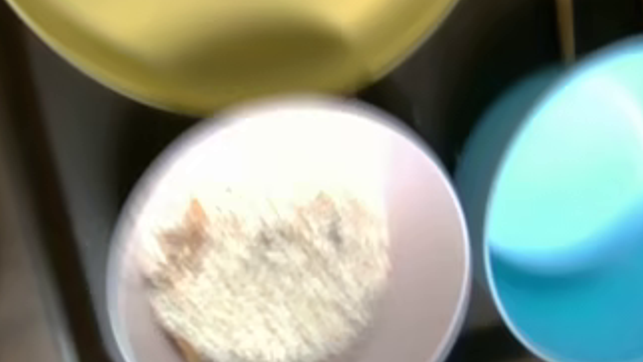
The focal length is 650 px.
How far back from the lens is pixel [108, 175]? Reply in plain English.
22.5 centimeters from the camera.
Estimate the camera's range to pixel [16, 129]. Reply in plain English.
It's about 21.0 centimeters away.
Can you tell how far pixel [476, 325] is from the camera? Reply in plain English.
Maybe 28.6 centimeters.
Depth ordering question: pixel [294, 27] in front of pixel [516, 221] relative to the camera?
Yes.
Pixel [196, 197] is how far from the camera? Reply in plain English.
22.2 centimeters.
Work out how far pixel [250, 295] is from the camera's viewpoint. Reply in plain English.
Around 24.1 centimeters.
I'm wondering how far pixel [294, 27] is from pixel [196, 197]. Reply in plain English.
Best guess: 6.9 centimeters.
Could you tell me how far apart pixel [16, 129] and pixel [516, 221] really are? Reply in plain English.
Straight line: 19.6 centimeters.
